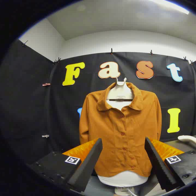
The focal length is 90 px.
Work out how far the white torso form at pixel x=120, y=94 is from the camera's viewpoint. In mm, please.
445
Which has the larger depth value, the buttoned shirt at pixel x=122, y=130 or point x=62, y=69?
point x=62, y=69
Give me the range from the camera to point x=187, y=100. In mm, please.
665
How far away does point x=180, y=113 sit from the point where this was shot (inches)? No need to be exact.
27
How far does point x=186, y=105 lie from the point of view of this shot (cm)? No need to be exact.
66
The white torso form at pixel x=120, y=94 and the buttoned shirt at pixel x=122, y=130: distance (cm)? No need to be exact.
21
